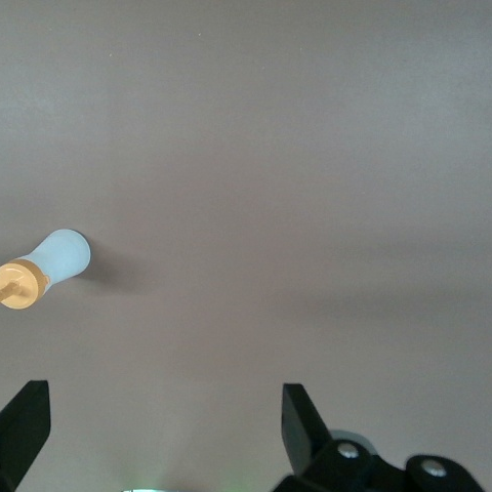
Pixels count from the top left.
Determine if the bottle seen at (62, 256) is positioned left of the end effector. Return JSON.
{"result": true}
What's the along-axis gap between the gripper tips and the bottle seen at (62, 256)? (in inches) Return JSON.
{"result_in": 13.4}
